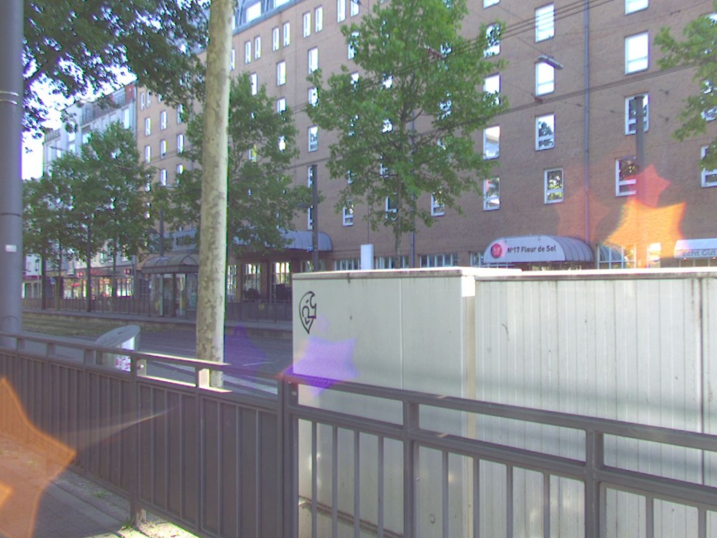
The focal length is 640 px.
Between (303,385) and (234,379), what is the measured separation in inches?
50.7

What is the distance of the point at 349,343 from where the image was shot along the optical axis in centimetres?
1911

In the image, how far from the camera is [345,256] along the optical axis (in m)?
43.3

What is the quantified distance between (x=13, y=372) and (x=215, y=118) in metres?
2.84

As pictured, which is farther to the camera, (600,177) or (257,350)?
(600,177)

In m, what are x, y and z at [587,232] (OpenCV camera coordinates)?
(11.06, -1.71, 30.11)

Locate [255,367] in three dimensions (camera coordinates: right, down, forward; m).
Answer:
(-2.21, 2.07, 14.05)

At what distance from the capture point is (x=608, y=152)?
96.9 ft

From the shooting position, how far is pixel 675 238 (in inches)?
1069

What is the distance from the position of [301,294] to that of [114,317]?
37824mm

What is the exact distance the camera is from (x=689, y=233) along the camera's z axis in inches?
1050

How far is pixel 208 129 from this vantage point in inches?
169

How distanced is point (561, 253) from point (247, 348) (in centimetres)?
1551

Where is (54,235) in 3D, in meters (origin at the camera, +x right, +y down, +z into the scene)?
(-20.91, -2.25, 45.97)

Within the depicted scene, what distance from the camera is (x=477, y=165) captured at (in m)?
19.9

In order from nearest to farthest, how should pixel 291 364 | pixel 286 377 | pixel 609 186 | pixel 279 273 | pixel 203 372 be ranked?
pixel 203 372 → pixel 286 377 → pixel 291 364 → pixel 609 186 → pixel 279 273

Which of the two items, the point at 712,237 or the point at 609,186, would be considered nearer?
the point at 712,237

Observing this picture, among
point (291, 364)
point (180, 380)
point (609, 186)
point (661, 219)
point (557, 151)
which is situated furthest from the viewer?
point (557, 151)

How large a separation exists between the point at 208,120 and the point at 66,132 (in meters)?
25.5

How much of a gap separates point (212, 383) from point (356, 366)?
14.1 feet

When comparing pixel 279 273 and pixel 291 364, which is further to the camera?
pixel 279 273

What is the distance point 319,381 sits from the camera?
37.9 ft

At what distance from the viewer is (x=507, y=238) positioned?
1325 inches
